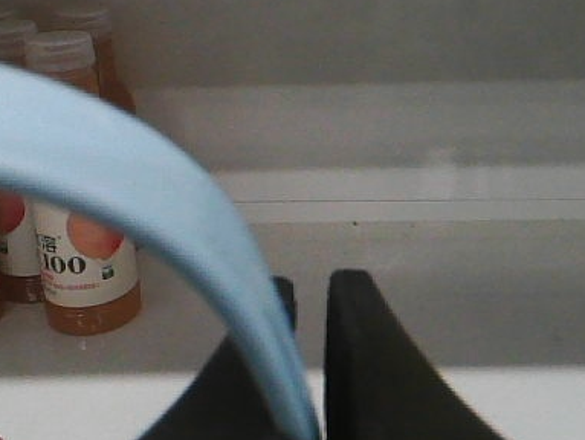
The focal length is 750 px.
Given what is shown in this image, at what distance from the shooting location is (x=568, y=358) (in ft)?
1.58

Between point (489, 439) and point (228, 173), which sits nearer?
point (489, 439)

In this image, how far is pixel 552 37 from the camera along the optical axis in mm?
575

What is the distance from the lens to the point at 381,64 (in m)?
0.59

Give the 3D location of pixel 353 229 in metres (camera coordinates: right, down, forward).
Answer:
(0.053, 0.008, 0.641)

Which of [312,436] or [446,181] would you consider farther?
[446,181]

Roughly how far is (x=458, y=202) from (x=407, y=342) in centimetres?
56.0

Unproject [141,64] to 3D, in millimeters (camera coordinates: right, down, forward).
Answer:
(-122, -126, 601)

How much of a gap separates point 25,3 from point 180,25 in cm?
12.2

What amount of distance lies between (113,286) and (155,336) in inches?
1.71

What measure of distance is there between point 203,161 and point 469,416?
1.863ft

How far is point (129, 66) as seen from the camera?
604mm

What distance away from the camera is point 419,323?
1.721 feet

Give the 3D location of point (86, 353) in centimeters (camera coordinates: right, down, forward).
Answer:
(-13.2, 8.5, 49.9)

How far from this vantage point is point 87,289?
1.648 ft

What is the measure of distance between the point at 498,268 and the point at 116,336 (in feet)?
0.94

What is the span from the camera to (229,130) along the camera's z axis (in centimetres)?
62.2

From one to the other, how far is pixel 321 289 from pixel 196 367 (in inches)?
5.19

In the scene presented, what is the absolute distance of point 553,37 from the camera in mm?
575

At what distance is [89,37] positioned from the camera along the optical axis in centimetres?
48.2
